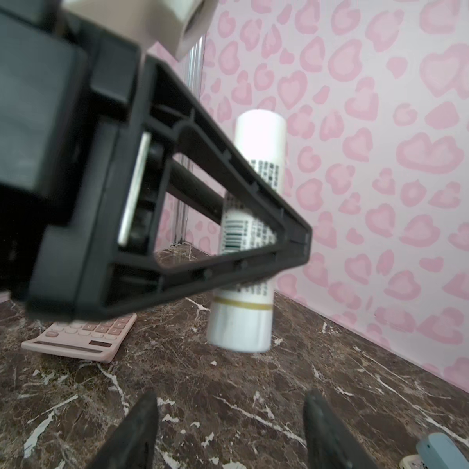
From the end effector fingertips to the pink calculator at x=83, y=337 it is 405 mm.
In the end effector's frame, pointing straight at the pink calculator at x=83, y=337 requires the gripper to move down.
